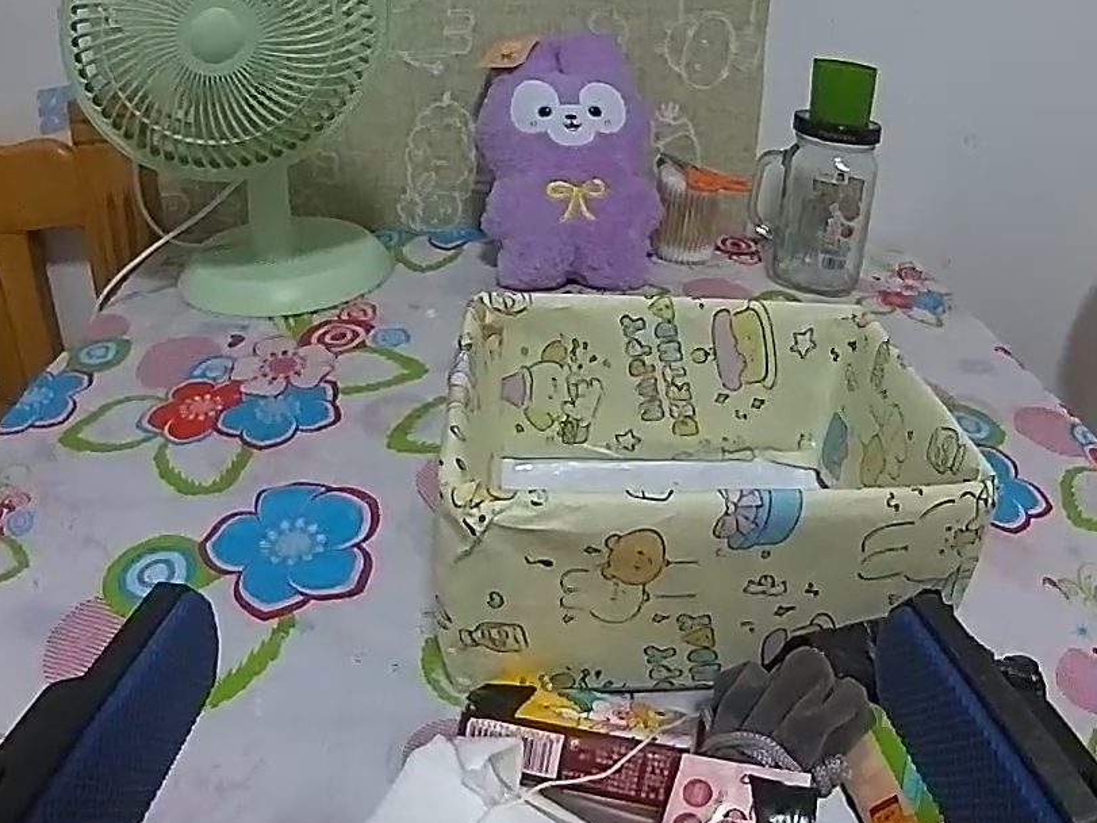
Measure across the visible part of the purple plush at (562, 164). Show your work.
Actual span ≈ 12.9 cm
Endpoints: (491, 170), (653, 157)
Apparent span = √((653 − 491)² + (170 − 157)²) = 163 px
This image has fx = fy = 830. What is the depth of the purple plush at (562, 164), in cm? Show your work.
Distance from the camera = focal length × actual span ÷ apparent span = 830 × 12.9 ÷ 163 = 65.7 cm
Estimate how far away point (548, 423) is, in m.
0.408
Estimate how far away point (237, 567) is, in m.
0.355
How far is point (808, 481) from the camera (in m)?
0.409
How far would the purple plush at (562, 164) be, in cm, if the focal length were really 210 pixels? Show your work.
Distance from the camera = focal length × actual span ÷ apparent span = 210 × 12.9 ÷ 163 = 16.6 cm
